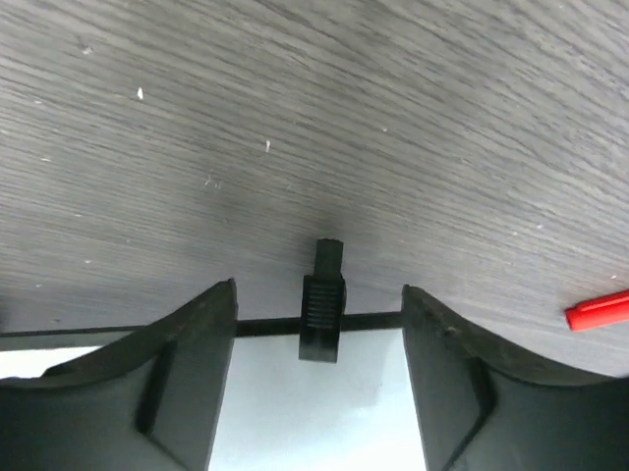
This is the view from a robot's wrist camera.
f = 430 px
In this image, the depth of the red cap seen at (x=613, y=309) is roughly 20.5 centimeters.
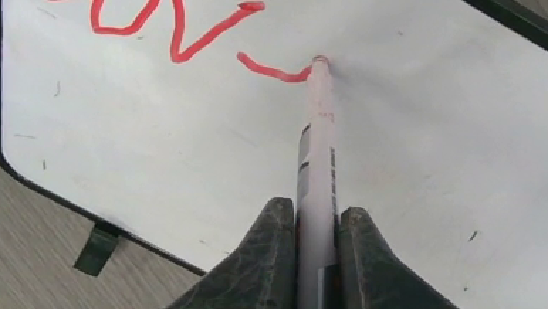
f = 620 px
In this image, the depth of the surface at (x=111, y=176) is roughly 27.1 centimeters.
